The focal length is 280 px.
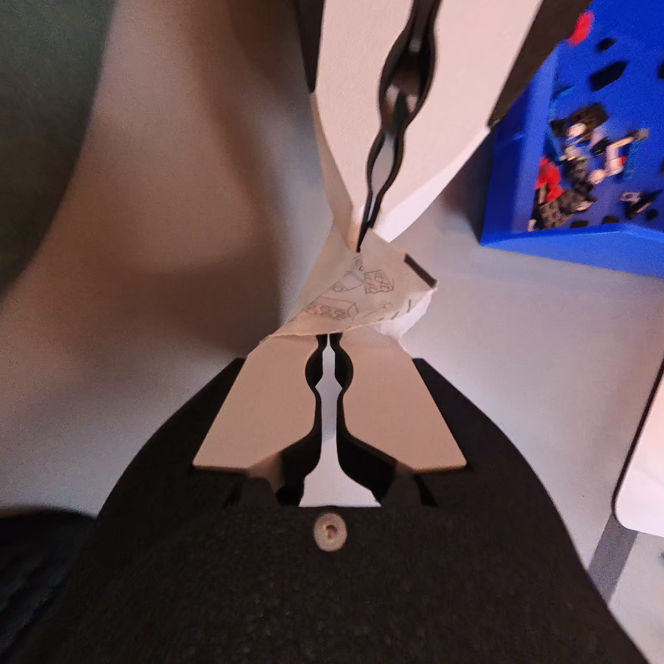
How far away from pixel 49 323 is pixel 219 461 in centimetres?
18.9

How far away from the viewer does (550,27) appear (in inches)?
3.17

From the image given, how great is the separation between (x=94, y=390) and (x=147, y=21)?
9.05 inches

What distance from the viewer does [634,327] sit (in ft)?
0.901

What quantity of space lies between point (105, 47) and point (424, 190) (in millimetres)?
216

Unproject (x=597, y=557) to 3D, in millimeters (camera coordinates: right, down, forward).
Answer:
(270, 230, 293)

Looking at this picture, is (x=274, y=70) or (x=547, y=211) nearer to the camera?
(x=274, y=70)

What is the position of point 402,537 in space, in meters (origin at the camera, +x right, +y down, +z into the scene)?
(0.012, 0.035, 0.049)

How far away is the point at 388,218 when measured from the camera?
0.348 feet

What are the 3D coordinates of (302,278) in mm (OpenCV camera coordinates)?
(-21, -40, 207)

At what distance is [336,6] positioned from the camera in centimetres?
8.5

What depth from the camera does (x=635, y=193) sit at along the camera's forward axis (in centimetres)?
24.7

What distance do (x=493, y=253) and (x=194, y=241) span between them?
0.230 metres

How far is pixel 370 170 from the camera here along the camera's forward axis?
0.357 feet

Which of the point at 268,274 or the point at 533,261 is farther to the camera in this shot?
the point at 533,261

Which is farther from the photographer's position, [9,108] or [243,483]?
[9,108]

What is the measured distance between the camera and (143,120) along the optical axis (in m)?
0.175

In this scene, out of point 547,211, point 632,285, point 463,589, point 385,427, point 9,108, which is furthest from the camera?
point 632,285

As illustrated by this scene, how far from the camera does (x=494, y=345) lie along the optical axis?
245 millimetres

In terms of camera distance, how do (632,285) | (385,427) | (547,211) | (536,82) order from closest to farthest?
1. (385,427)
2. (536,82)
3. (547,211)
4. (632,285)

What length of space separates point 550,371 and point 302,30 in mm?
298

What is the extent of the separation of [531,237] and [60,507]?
1.122 ft

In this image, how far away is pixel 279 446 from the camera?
0.068 metres
